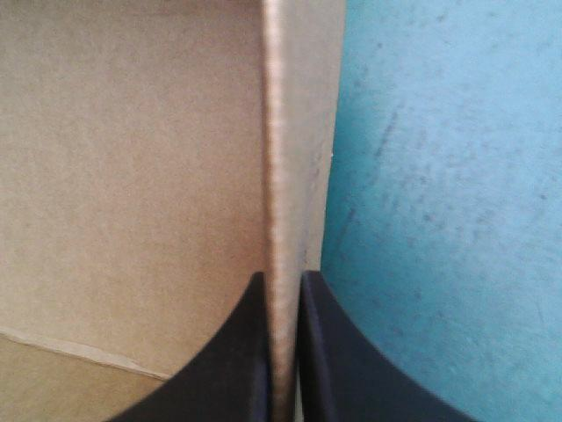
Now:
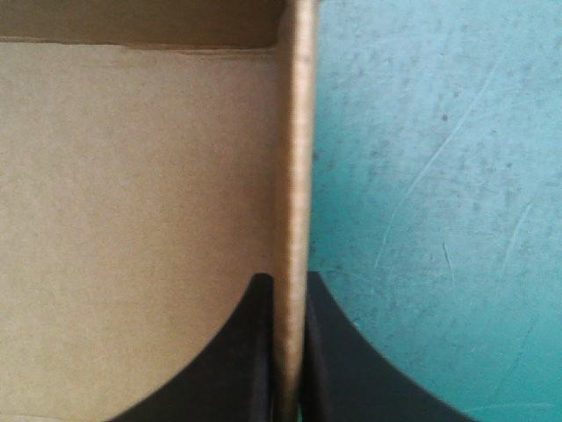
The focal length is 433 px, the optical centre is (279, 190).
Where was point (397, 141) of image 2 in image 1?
[519, 218]
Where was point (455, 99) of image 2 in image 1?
out of view
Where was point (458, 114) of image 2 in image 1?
out of view
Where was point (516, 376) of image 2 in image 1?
out of view
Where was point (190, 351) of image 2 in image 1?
hidden
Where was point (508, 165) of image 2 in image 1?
out of view
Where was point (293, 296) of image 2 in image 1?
moved
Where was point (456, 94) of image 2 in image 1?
out of view
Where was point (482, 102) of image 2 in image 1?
out of view
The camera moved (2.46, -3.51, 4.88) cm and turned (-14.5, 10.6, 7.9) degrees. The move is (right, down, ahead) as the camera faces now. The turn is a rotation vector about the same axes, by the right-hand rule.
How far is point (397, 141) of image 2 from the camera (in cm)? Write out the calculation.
Same point in image 1: (519, 218)
Lens distortion: small
Corrected for the turn = (519, 218) rotated by (14.5, -10.6, -7.9) degrees = (421, 83)
Disparity in y = 83 − 141 = -58 px
Pixels from centre = 83 − 190 = -107 px
Depth = (focal length × move down − pixels from centre × move ahead) / disparity = (433 × (-3.51) − (-107) × 4.88) / (-58) = (-1519.83 − (-522.16)) / (-58) = -997.67 / (-58) = 17.2 cm
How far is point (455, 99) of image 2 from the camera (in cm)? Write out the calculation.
Same point in image 1: out of view, so can't triangulate
Depth by eye ≈ 16.6 cm
